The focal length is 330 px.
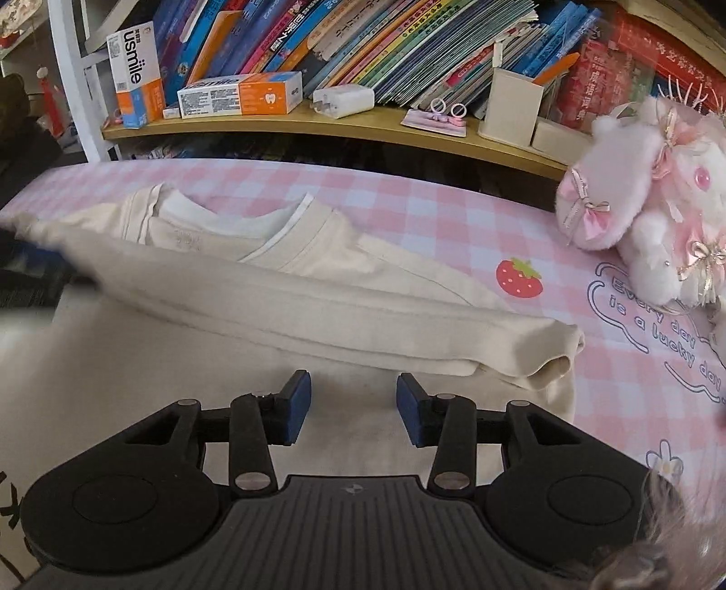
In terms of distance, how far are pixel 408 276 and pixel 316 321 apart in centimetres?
7.6

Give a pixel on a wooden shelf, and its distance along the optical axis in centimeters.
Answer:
[318,127], 31.3 centimeters

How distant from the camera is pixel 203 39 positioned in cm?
30.3

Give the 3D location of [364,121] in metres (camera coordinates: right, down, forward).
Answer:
(0.014, -0.184, 0.311)

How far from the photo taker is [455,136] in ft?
0.961

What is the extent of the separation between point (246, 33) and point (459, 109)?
26.7 centimetres

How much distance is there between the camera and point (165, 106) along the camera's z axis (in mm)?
357

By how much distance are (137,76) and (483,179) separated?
0.436 metres

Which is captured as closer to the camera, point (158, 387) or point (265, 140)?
point (158, 387)

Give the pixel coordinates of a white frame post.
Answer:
(68,77)

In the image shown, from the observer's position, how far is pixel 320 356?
0.159 meters

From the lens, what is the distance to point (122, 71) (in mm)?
274

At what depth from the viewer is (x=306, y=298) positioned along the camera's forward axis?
0.163m

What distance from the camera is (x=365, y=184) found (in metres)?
0.296

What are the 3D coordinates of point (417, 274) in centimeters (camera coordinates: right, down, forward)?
(4.2, -1.8, 21.1)

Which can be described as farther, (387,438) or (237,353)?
(237,353)

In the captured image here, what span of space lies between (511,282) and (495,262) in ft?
0.069

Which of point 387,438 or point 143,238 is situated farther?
point 143,238

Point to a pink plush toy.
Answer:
(645, 218)

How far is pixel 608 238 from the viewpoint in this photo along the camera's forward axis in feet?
0.689

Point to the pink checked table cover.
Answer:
(431, 204)

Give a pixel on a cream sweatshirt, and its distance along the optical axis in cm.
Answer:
(282,295), 16.5 cm
